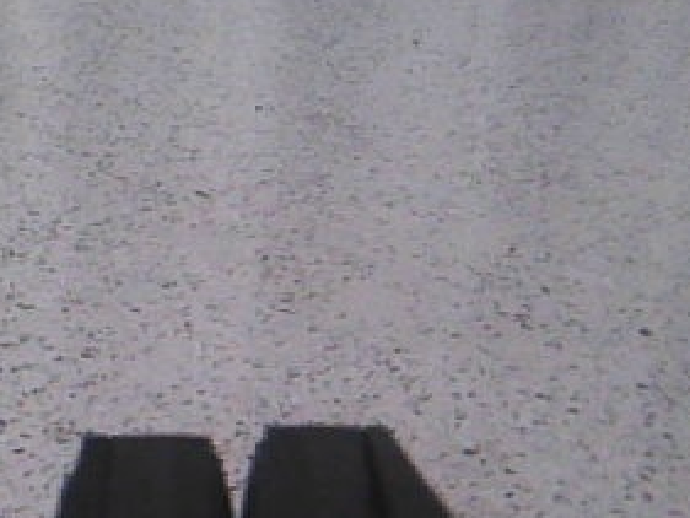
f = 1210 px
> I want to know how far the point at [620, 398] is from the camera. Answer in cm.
29.0 cm
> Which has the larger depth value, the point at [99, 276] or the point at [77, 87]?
the point at [77, 87]
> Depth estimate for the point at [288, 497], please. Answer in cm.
9.8 cm
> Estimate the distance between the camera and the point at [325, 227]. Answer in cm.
34.7 cm
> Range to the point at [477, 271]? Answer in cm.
33.4 cm
